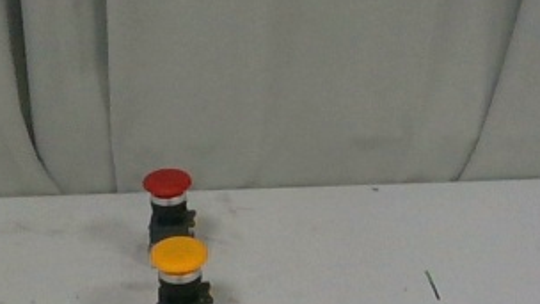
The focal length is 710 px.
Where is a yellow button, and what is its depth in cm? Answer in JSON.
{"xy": [178, 255], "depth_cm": 46.2}
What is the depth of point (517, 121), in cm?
63.6
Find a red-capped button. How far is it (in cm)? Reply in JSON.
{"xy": [166, 184], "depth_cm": 55.0}
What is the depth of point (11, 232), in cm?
63.5
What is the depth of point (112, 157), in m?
0.659
